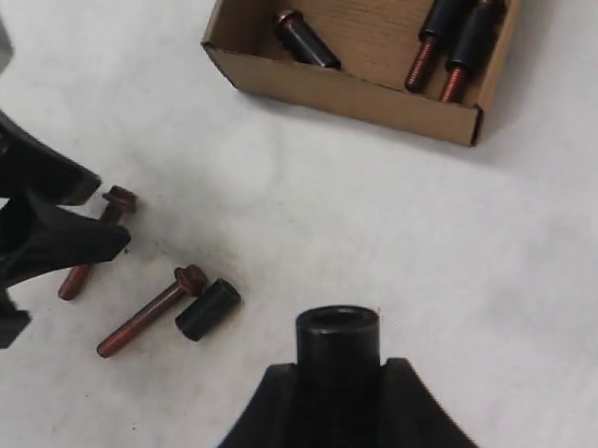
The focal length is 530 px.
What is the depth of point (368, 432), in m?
0.10
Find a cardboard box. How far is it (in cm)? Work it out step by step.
Pixel: (341, 94)
Opposite edges: (221, 73), (499, 73)
Apparent span = 499 - 221 = 278 px
Actual span ~ 16.0 cm
Distance = focal length * actual span / apparent span = 530 * 16.0 / 278 = 30.5 cm
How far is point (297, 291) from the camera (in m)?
0.31
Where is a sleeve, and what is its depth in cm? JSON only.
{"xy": [337, 338], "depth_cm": 10.3}
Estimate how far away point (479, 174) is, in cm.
30.4
